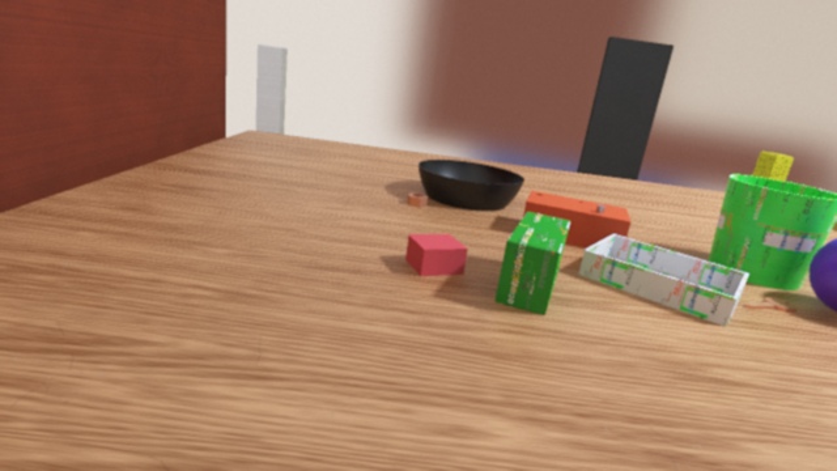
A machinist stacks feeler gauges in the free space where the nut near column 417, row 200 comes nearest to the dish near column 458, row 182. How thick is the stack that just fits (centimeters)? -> 1.2 centimetres
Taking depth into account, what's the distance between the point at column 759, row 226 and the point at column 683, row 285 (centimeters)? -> 12.8 centimetres
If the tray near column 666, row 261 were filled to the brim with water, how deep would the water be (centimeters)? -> 1.9 centimetres
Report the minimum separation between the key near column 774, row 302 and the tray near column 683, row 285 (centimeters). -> 0.5 centimetres
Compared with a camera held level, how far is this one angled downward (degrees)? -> 19 deg
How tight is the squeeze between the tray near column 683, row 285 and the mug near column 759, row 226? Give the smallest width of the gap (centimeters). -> 5.0 centimetres
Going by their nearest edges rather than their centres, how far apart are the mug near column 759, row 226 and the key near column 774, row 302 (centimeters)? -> 3.3 centimetres
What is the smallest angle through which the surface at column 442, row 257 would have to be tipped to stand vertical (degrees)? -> 0 deg
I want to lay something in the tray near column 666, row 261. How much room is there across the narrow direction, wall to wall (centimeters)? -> 6.8 centimetres
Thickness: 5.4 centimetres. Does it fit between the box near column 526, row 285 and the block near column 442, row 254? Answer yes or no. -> no
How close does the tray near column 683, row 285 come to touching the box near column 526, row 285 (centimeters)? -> 1.8 centimetres
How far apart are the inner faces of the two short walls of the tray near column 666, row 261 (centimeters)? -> 10.3 centimetres
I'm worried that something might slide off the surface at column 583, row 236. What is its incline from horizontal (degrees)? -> 90 deg
